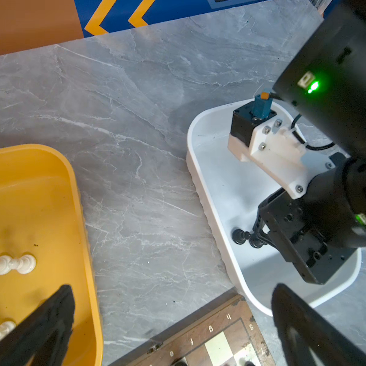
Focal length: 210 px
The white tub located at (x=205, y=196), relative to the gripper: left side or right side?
right
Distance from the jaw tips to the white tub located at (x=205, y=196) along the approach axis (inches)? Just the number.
6.2
